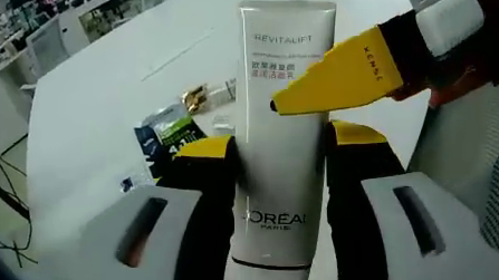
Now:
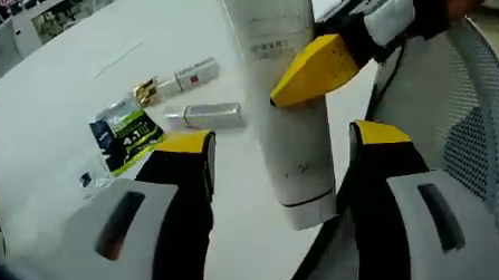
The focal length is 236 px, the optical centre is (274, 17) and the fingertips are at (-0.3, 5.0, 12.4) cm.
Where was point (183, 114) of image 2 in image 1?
[233, 125]
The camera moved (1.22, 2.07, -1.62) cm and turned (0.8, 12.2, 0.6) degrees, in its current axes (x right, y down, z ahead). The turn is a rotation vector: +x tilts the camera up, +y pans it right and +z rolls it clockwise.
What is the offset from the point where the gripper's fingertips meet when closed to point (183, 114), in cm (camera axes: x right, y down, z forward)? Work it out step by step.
Same point in image 1: (233, 125)
Lens distortion: too large to triangulate
Depth: about 31.2 cm
Right of the camera: about -13.6 cm
Down from the camera: about 14.5 cm
From the fingertips = (right, down, depth) - fingertips = (-13.6, 14.5, 31.2) - (-0.3, 5.0, 12.4) = (-13.3, 9.5, 18.8) cm
Would the fingertips close on that exact spot? no
